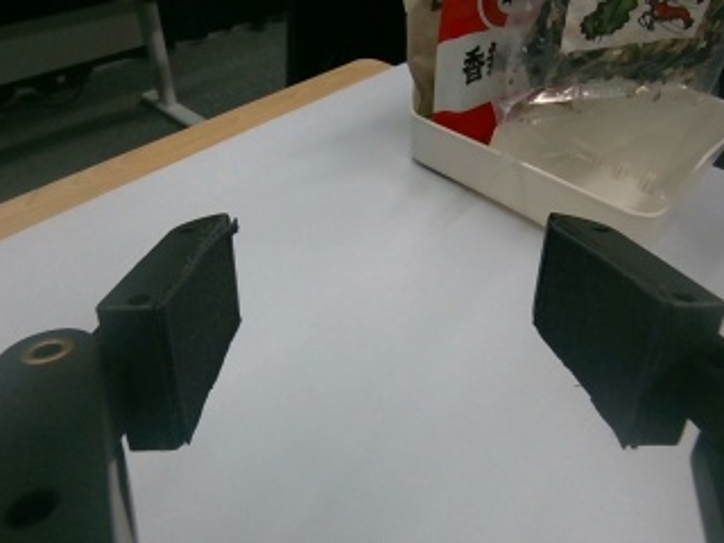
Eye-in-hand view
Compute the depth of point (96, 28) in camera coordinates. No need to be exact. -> around 1544 millimetres
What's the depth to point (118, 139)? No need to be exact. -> around 1686 millimetres
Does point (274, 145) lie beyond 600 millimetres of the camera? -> nope
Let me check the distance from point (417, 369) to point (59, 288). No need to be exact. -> around 239 millimetres
